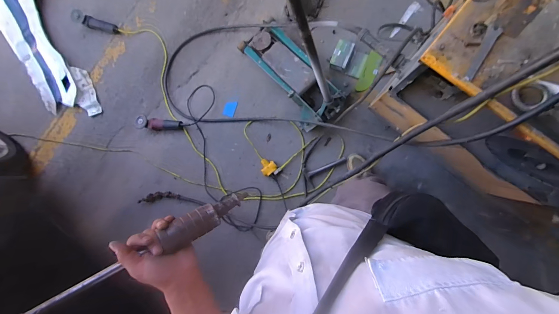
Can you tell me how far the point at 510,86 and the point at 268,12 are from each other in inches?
50.66

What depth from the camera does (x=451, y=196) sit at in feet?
4.220

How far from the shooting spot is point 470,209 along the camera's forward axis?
1259mm

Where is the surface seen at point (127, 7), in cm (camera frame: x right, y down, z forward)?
(-87.7, -86.4, 153.9)

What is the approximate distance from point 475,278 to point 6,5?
8.123 feet

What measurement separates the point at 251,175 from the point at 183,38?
2.920 feet

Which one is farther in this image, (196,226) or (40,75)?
(40,75)

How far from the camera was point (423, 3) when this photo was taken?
4.319 feet

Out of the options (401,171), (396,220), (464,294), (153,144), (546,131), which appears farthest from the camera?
(153,144)

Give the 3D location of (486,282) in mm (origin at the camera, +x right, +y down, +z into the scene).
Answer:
(167, 101, 215)

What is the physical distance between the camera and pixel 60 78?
5.154 ft

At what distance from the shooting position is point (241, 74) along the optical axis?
1.464 m

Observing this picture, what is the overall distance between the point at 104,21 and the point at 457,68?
1.778 metres

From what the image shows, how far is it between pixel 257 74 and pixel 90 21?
1.020m

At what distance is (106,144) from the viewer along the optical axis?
151.9cm

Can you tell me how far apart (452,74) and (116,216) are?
157.4 centimetres

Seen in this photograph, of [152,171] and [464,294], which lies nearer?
[464,294]

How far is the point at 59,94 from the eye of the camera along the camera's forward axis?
156.2 cm

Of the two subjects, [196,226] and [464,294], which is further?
[196,226]

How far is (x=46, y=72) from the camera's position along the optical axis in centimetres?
155.4

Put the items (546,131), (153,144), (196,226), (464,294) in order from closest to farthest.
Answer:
(464,294), (196,226), (546,131), (153,144)

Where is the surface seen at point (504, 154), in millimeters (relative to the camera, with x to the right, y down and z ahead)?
(665, -6, 788)

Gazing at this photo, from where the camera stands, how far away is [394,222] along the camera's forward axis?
36.3 cm
